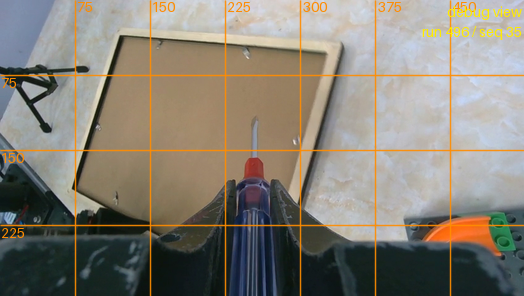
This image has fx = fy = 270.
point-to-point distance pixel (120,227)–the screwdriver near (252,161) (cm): 30.4
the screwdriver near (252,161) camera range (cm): 16.5
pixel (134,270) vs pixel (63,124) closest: pixel (134,270)
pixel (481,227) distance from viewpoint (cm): 23.2
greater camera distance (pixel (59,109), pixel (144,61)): pixel (59,109)
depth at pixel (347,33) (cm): 34.7
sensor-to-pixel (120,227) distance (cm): 37.4
